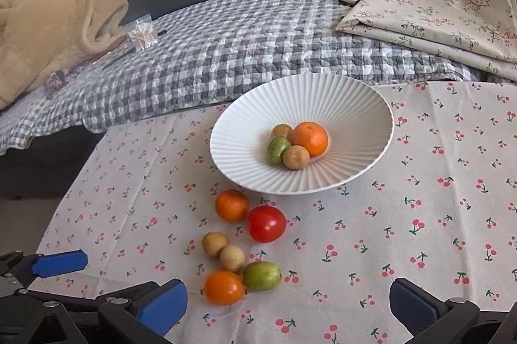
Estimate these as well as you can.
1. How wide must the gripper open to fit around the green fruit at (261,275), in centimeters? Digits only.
3.4
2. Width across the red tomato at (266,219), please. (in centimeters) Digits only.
3.7
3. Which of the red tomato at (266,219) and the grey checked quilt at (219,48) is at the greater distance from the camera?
grey checked quilt
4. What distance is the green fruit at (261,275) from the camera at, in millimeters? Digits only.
275
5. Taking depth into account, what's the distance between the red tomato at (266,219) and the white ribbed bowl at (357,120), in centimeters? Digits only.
17.0
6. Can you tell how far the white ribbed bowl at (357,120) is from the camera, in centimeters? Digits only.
36.8
